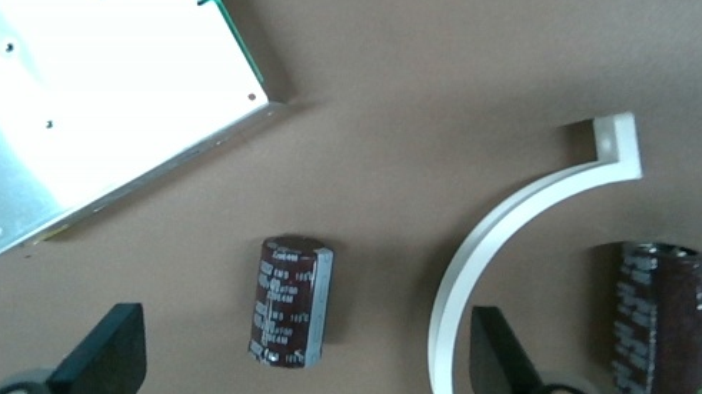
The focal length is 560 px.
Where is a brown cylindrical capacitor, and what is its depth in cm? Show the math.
Location: (295, 269)
Edge pixels: (282, 365), (299, 236)
Span in pixels = sqrt((299 - 282)**2 + (365 - 236)**2) = 130 px
Actual span ~ 5.0 cm
Depth = focal length * actual span / span in pixels = 560 * 5.0 / 130 = 21.5 cm
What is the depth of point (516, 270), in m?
0.236
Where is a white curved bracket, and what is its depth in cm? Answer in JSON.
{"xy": [618, 163], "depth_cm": 20.7}
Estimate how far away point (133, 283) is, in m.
0.249
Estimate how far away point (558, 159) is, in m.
0.234
